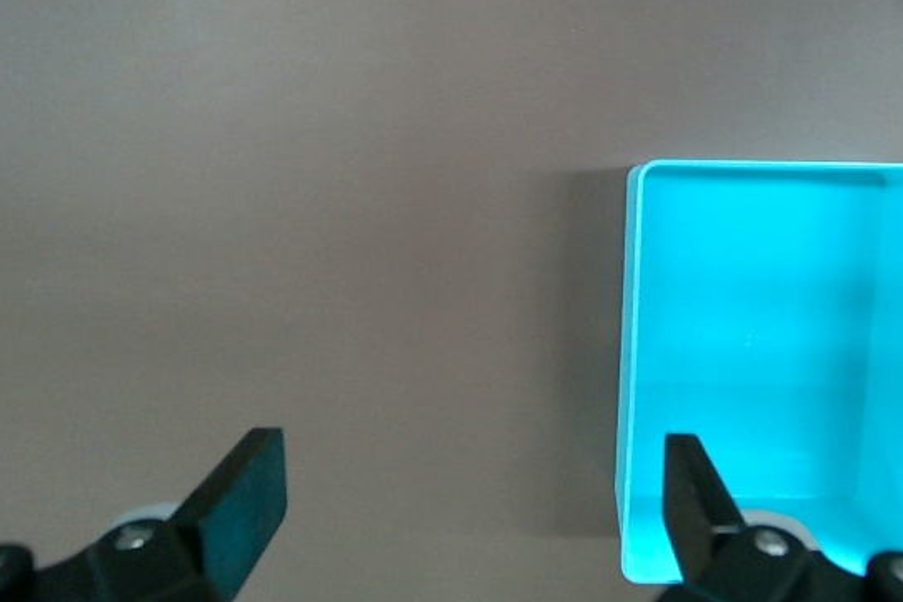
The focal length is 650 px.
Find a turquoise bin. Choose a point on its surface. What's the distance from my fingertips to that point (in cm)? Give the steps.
Where the fingertips would meet: pixel (479, 444), depth ≈ 16.4 cm
Turquoise bin: pixel (793, 314), depth ≈ 55.9 cm
Ahead = object depth − fingertip depth = 55.9 − 16.4 = 39.5 cm
Right of the fingertips ≈ 24.7 cm
Down from the fingertips ≈ 3.1 cm
Total distance = √(ahead² + right² + down²) = √(39.5² + 24.7² + 3.1²) = 46.7 cm
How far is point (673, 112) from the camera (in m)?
0.539
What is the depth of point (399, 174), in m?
0.544
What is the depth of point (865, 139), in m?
0.542
